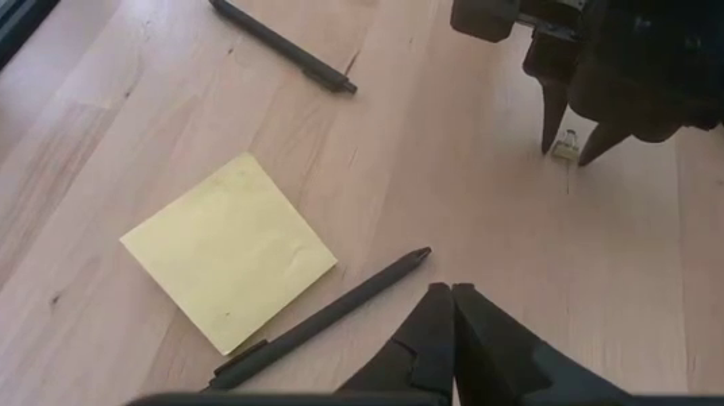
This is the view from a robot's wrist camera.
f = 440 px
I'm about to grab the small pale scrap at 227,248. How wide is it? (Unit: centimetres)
7.4

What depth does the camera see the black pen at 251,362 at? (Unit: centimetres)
22.4

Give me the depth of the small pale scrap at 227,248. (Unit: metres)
0.226

